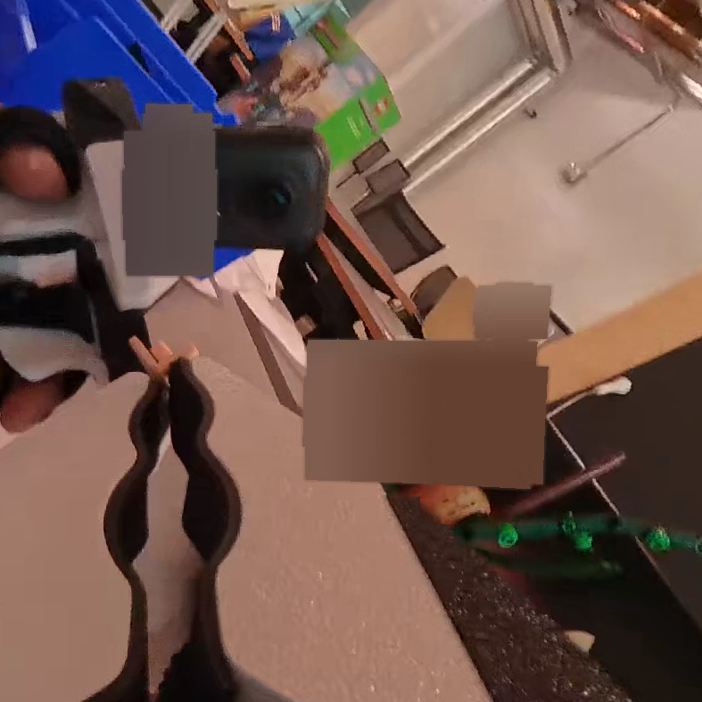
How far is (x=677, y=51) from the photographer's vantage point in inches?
204.13

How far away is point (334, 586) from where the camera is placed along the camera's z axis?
0.263 ft

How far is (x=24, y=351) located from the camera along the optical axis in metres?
0.197

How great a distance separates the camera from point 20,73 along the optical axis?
1.634 feet

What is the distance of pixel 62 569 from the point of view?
75mm

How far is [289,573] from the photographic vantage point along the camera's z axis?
81 millimetres

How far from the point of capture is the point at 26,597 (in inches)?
2.76
